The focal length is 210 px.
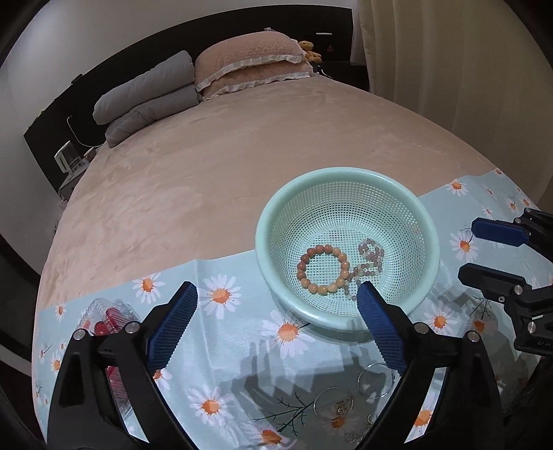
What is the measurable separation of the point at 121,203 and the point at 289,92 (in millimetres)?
804

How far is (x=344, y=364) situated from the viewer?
192 millimetres

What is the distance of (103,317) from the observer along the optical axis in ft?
0.616

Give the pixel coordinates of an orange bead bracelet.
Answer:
(323, 270)

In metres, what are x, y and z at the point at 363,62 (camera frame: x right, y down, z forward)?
(0.687, -1.288, 1.209)

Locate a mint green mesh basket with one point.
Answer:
(266,249)

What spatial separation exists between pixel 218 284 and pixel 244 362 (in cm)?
11.0

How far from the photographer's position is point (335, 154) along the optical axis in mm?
436

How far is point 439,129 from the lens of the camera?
512 millimetres

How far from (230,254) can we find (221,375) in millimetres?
168

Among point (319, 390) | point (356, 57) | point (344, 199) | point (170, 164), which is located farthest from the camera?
point (356, 57)

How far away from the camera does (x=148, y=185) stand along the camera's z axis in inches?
18.84

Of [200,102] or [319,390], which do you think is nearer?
[319,390]

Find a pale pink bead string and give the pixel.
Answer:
(370, 256)

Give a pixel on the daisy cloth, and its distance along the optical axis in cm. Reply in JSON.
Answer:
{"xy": [242, 346], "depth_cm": 21.7}

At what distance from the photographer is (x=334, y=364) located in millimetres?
194

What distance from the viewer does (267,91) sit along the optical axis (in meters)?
0.890

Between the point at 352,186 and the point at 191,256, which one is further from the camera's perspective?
the point at 191,256

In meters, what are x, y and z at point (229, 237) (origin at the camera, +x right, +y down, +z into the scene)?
(-0.072, 0.018, 0.323)

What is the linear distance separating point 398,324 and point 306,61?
4.600 feet

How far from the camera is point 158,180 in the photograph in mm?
481
